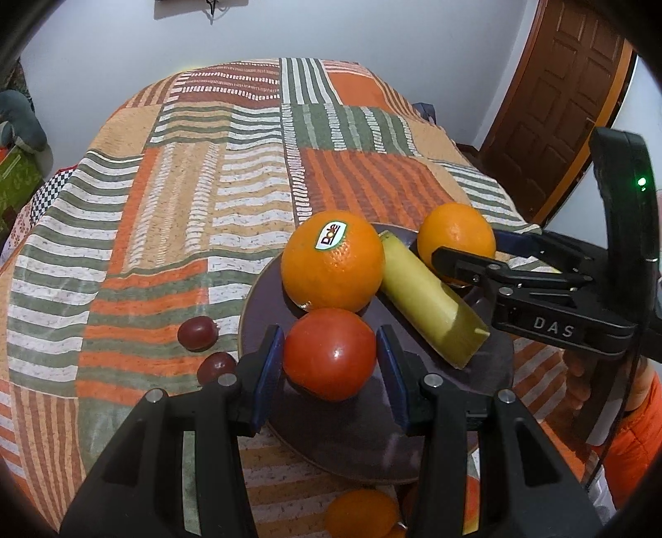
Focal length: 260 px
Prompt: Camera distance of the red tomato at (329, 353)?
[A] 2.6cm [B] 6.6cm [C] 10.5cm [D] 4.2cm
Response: C

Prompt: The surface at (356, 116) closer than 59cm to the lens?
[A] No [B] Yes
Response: B

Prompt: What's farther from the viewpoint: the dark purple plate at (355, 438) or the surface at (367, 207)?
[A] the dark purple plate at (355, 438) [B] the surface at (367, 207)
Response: B

